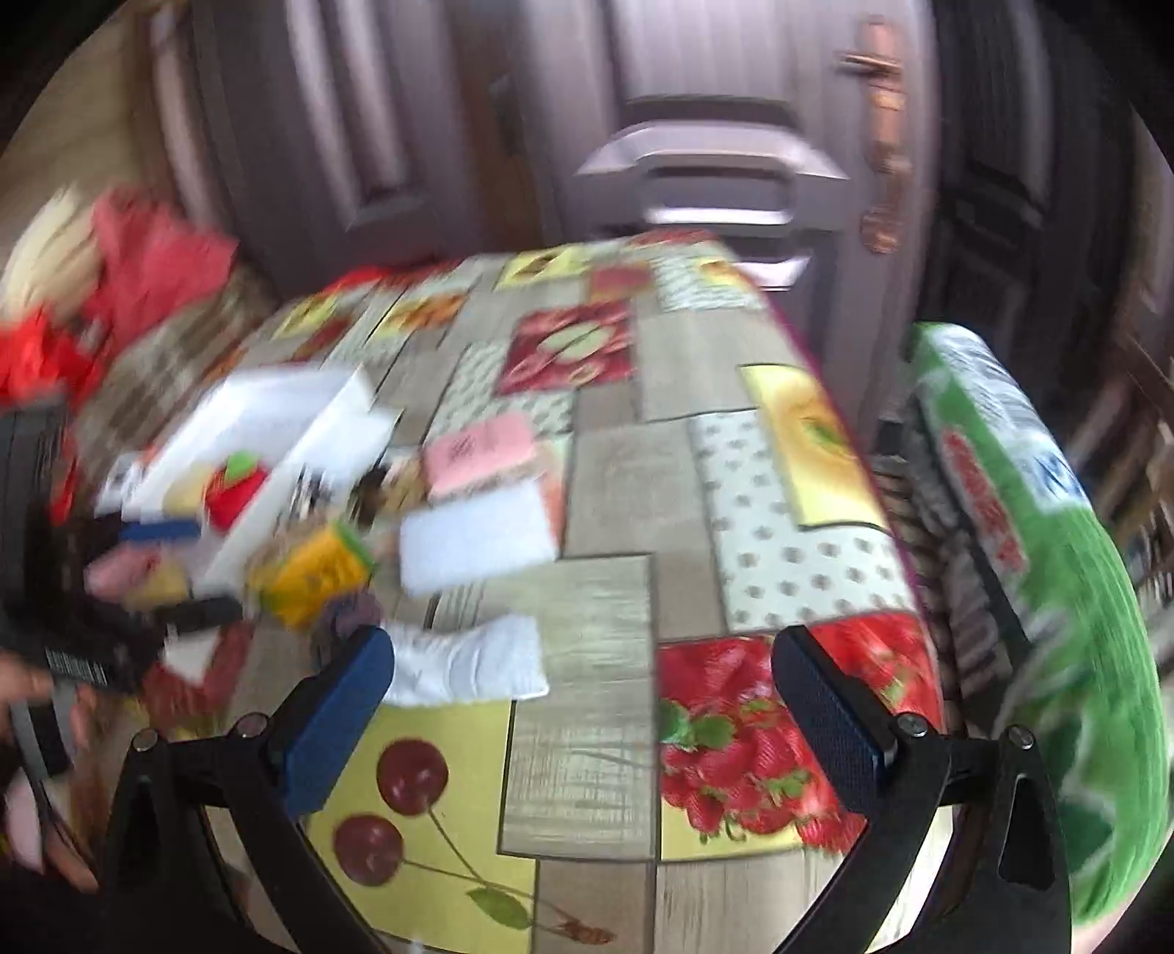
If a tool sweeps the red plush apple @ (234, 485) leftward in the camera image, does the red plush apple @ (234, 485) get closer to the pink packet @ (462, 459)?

no

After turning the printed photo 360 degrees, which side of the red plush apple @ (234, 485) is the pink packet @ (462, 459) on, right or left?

right

